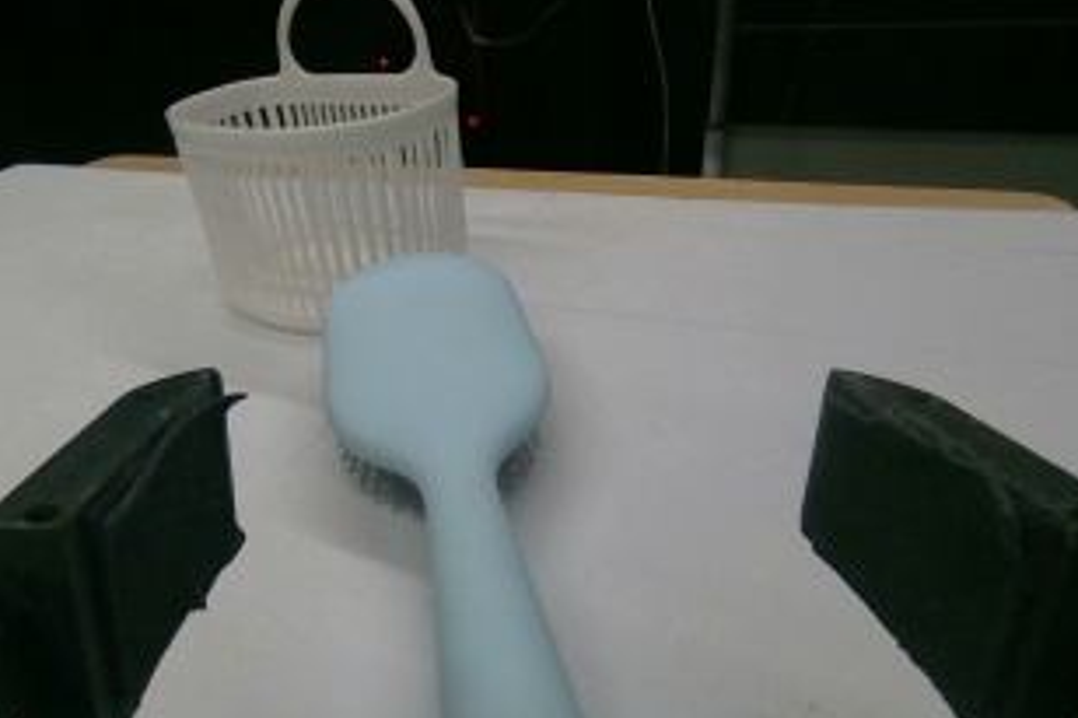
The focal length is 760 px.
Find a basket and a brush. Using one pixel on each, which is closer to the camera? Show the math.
Basket: at (316, 152), depth ≈ 29.3 cm
Brush: at (435, 366), depth ≈ 23.4 cm
Depths: 23.4 < 29.3
Closer: brush
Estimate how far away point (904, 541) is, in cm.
8.4
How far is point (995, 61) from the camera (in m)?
1.343
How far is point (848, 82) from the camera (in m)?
1.457
